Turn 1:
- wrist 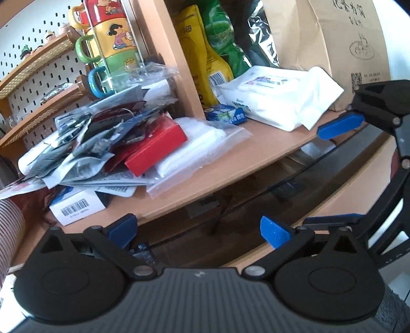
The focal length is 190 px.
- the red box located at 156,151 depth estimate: 6.6 inches
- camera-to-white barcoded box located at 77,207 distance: 6.8 inches
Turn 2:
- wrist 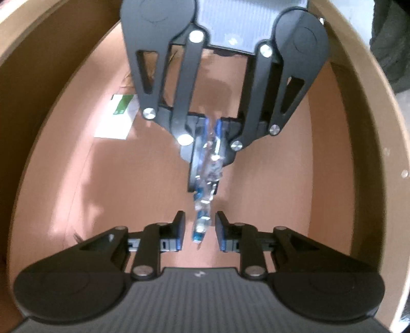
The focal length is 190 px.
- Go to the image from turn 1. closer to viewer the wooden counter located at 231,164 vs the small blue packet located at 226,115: the wooden counter
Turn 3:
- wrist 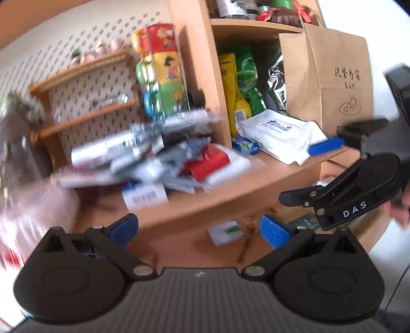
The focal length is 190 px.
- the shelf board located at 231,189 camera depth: 11.9 inches
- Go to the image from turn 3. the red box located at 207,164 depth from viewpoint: 11.6 inches
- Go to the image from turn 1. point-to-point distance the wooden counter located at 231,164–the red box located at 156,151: 2.9 inches
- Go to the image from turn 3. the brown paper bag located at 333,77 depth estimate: 11.2 inches
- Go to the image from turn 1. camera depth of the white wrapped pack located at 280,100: 7.7 inches
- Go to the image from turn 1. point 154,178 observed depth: 6.9 inches
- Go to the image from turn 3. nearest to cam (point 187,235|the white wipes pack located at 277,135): the white wipes pack located at 277,135
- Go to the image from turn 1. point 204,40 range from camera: 11.8 inches
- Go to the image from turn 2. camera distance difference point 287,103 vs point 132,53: 1.0 inches
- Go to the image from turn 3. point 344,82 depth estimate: 11.5 inches
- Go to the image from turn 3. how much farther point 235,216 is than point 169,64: 4.6 inches
